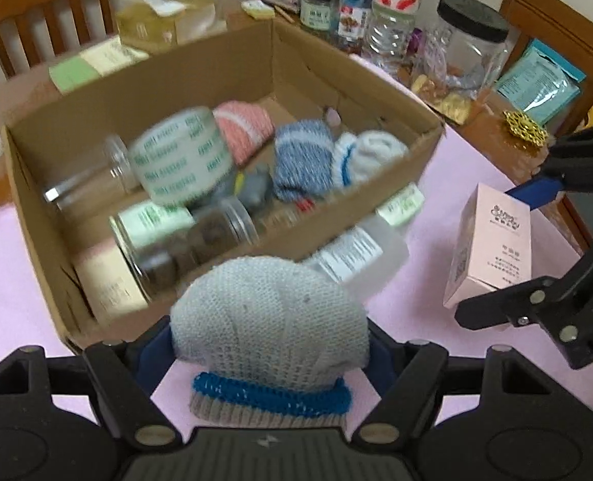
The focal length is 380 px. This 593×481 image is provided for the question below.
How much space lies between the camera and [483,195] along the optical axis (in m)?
0.201

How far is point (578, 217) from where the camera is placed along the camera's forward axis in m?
0.365

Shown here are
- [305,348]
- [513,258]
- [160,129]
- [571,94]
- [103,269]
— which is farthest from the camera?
[571,94]

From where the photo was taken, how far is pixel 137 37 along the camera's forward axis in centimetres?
43.1

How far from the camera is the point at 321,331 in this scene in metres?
0.119

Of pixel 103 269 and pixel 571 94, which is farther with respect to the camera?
pixel 571 94

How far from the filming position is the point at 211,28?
0.441 m

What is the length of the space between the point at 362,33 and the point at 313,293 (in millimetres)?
501

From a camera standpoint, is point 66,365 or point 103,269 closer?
point 66,365

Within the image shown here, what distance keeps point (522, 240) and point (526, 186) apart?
42 mm

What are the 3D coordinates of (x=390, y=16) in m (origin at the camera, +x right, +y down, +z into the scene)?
(0.126, -0.286, 0.420)

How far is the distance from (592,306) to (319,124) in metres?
0.283

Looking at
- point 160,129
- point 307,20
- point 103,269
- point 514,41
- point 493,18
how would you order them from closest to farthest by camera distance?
point 103,269, point 160,129, point 493,18, point 307,20, point 514,41

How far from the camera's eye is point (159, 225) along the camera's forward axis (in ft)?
0.954

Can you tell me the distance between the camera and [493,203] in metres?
0.197

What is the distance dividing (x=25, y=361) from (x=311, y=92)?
0.359 metres

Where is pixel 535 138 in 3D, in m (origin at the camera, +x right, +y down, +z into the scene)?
(0.332, -0.137, 0.437)

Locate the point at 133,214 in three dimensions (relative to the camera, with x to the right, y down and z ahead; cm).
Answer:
(-13.5, -2.1, 29.7)

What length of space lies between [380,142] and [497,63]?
246mm

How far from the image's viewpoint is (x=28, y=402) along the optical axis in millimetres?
58

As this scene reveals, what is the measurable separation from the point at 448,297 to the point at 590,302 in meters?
0.079

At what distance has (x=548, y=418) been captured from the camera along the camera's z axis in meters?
0.055

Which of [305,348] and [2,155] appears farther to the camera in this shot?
[2,155]
